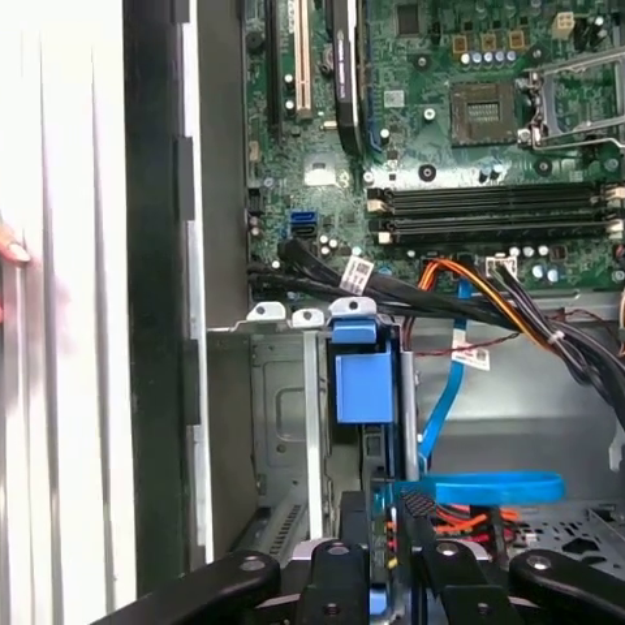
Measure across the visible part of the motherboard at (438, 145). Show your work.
Real size ≈ 23.9 cm
Edges: (248, 145), (616, 145)
Size in pixels = 616 - 248 = 368 px
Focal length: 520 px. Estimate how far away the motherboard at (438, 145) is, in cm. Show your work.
Distance = focal length * real size / size in pixels = 520 * 23.9 / 368 = 33.8 cm
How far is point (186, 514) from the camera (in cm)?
18.6
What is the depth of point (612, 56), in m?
0.32
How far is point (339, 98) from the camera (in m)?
0.27
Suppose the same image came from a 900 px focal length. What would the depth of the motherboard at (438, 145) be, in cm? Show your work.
Distance = focal length * real size / size in pixels = 900 * 23.9 / 368 = 58.5 cm
